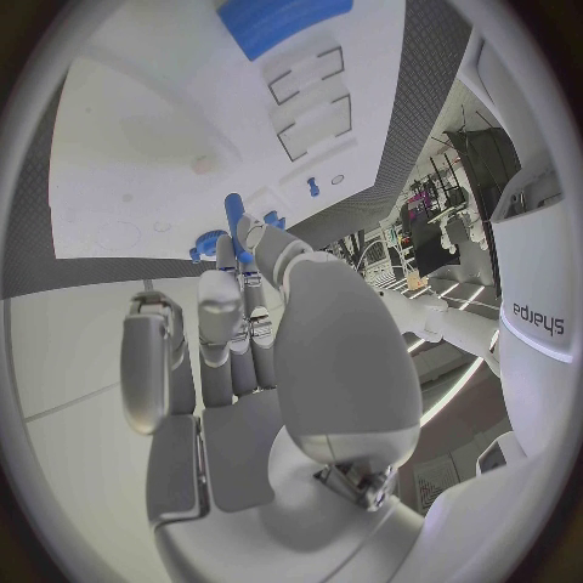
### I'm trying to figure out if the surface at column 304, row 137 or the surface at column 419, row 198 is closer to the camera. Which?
The surface at column 304, row 137

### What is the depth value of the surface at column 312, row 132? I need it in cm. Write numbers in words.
Twelve centimetres

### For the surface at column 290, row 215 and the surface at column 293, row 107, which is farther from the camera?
The surface at column 290, row 215

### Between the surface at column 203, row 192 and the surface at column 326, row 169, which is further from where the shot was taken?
The surface at column 326, row 169

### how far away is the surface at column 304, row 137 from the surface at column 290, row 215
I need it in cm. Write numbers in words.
Eighteen centimetres

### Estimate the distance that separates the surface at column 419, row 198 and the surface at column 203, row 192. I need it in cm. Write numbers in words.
Two hundred fifty-eight centimetres

